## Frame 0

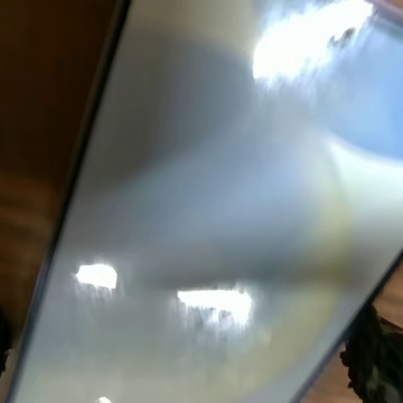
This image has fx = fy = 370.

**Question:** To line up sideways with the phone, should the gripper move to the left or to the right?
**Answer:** right

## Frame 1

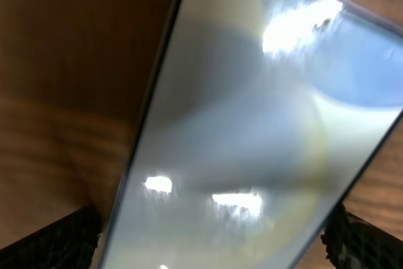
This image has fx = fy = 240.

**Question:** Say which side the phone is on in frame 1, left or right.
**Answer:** right

